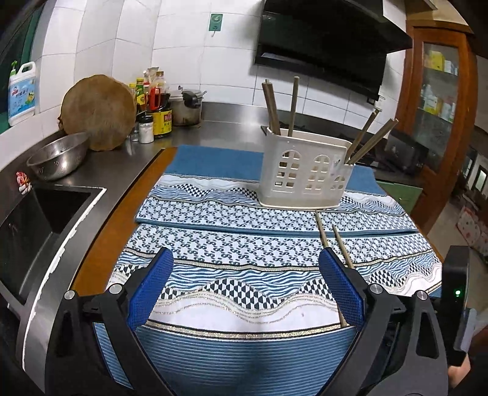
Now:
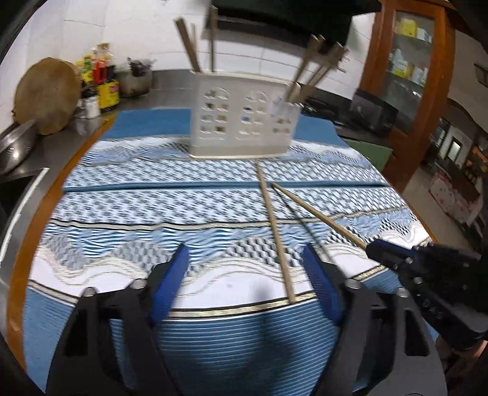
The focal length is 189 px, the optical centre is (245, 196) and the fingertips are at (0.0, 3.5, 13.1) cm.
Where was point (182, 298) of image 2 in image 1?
[269, 324]
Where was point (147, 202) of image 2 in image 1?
[230, 245]
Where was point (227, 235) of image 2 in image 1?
[299, 276]
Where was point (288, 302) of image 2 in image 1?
[341, 326]
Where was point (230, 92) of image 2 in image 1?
[301, 153]
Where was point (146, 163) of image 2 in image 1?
[222, 207]
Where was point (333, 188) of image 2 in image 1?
[374, 237]
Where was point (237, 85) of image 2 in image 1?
[307, 148]
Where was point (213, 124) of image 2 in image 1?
[285, 180]
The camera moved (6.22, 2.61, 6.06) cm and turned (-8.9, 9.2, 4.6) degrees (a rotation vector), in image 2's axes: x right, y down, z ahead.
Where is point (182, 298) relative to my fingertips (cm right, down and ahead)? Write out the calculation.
Match in image 1: (269, 324)
Lens distortion: too large to triangulate
Depth by eye ≈ 14.3 cm
Right of the camera ≈ -5.6 cm
Down from the camera ≈ 9.0 cm
Offset = (right, down, depth) - fingertips = (-5.6, 9.0, 14.3) - (0.0, 3.5, 13.1) = (-5.6, 5.5, 1.2) cm
Would closing now pinch that exact spot? no
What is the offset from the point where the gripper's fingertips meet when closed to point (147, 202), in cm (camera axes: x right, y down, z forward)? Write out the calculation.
Match in image 1: (230, 245)
Lens distortion: too large to triangulate
Depth by eye ≈ 21.7 cm
Right of the camera ≈ -12.5 cm
Down from the camera ≈ 0.7 cm
Offset = (right, down, depth) - fingertips = (-12.5, 0.7, 21.7) - (0.0, 3.5, 13.1) = (-12.5, -2.8, 8.6) cm
Would closing now pinch that exact spot? no
